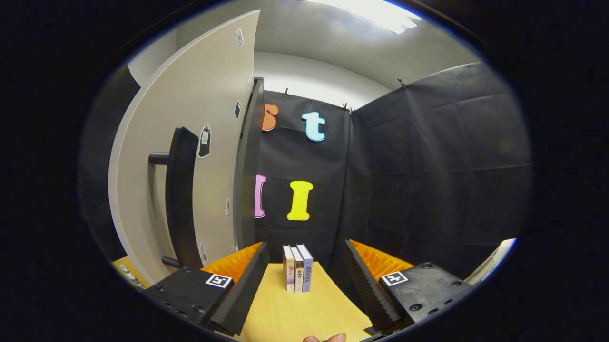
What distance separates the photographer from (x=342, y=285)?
2.750 feet

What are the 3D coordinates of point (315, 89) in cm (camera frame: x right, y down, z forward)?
(8.4, -85.5, 117.7)

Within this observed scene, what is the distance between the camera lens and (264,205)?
95.1 cm

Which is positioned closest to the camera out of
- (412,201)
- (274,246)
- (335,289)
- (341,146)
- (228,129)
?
(228,129)

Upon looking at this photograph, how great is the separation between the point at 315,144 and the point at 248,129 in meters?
0.75

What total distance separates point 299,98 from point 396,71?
1.29 meters

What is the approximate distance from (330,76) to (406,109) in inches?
38.74

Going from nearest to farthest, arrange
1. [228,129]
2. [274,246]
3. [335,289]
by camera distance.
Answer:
[228,129]
[335,289]
[274,246]

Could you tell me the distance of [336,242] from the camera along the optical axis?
107.5 cm

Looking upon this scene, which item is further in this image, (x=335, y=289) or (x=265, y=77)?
(x=265, y=77)

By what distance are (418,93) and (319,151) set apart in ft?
2.71

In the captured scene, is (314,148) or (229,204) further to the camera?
(314,148)

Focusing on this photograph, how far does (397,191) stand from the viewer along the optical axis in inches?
27.98

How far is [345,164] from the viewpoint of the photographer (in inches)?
45.98

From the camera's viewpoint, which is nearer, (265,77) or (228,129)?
(228,129)

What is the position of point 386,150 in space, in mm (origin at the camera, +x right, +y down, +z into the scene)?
(478, -160, 818)

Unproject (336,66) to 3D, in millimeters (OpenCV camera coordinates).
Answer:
(352, -1397, 1322)

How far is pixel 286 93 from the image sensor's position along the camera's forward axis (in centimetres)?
105.3

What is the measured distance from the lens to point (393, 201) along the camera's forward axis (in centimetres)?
71.5

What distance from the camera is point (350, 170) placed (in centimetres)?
110.6

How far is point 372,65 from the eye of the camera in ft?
3.93

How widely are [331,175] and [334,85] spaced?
1005 mm

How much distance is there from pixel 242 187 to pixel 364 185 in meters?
0.79
